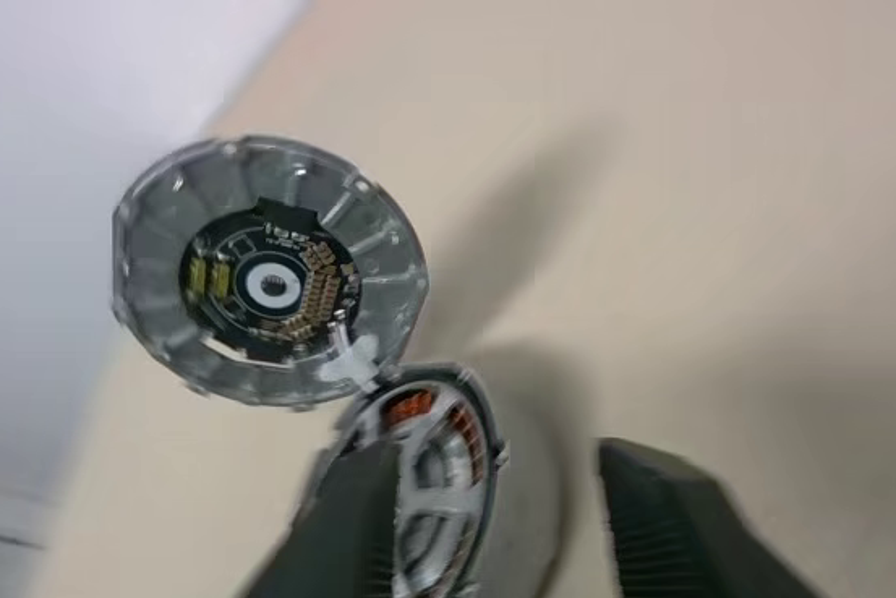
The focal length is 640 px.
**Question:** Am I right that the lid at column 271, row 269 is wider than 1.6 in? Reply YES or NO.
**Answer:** YES.

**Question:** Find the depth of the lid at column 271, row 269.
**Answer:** 7.4 in.

